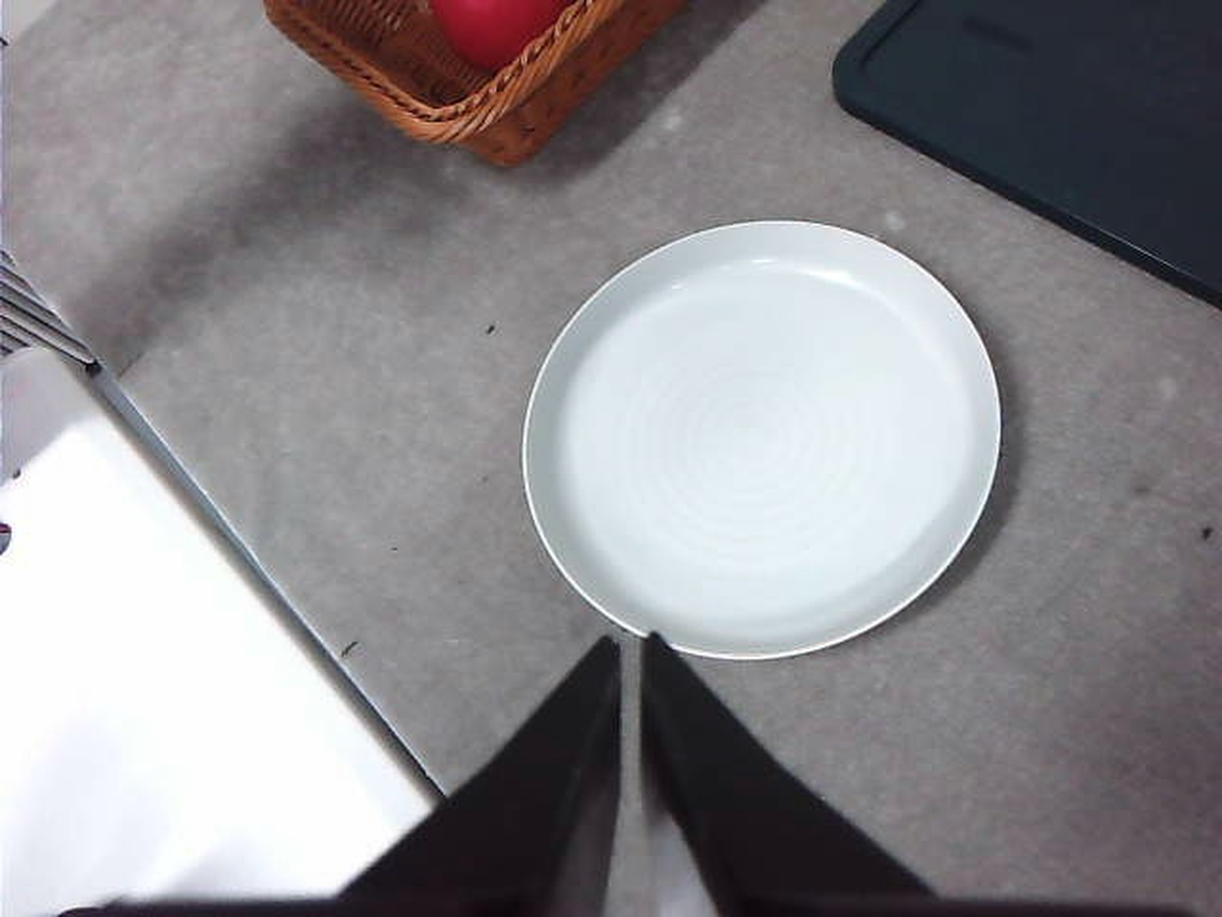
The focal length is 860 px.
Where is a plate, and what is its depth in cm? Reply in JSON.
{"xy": [760, 440], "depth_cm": 34.9}
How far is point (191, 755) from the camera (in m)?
0.372
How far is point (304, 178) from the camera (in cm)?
48.7
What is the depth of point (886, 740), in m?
0.299
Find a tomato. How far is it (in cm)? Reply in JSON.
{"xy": [489, 33], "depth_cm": 42.9}
